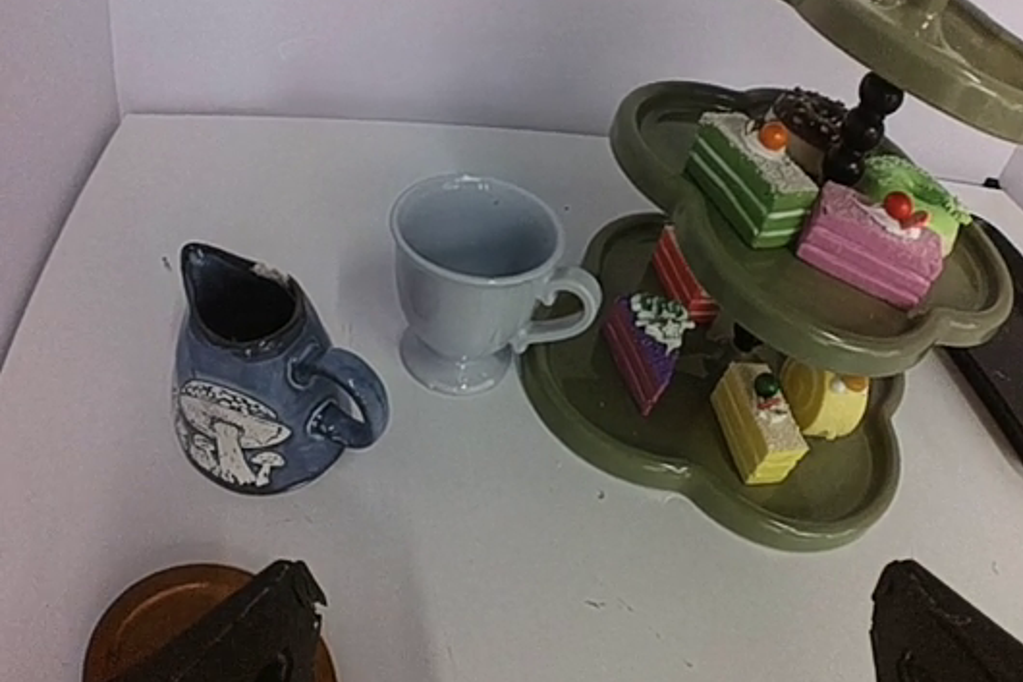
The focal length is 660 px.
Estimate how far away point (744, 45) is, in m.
0.617
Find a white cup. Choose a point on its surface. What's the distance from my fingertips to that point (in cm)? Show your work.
Where the fingertips would meet: pixel (595, 609), depth ≈ 9.3 cm
White cup: pixel (470, 281), depth ≈ 28.9 cm
Forward = object depth - fingertip depth = 28.9 - 9.3 = 19.6 cm
Right of the fingertips ≈ -5.6 cm
Down from the fingertips ≈ -4.8 cm
Straight-line distance = √(forward² + right² + down²) = √(19.6² + (-5.6)² + (-4.8)²) = 20.9 cm
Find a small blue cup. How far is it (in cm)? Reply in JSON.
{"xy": [251, 368], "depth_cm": 24.1}
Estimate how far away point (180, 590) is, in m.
0.216
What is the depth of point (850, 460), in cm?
37.9
